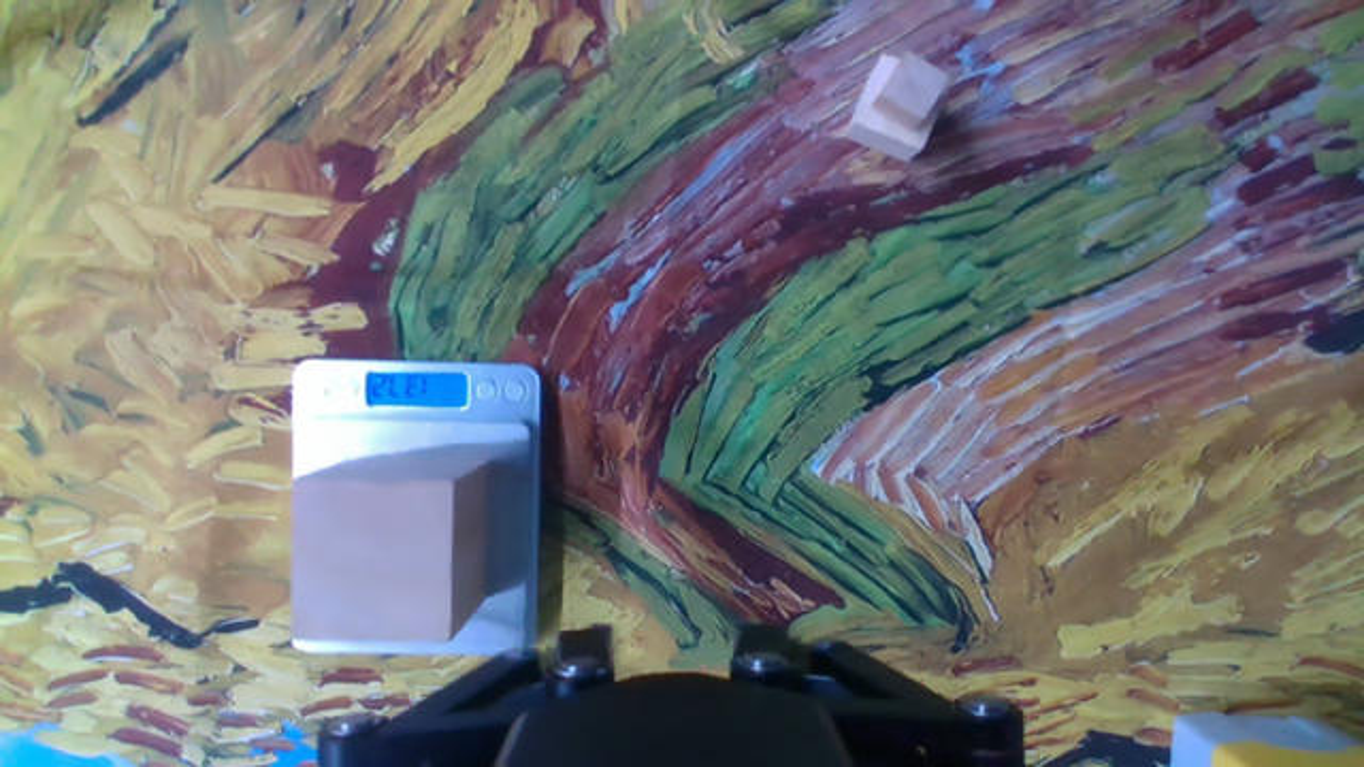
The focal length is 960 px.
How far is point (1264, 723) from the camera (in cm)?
40.5
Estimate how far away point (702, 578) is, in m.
0.416
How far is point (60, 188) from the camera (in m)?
0.417
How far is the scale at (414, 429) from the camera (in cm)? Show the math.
Real size ≈ 10.0 cm
Edges: (293, 507), (538, 507)
Apparent size = 538 - 293 = 245 px
Depth = focal length × real size / apparent size = 960 × 10.0 / 245 = 39.2 cm
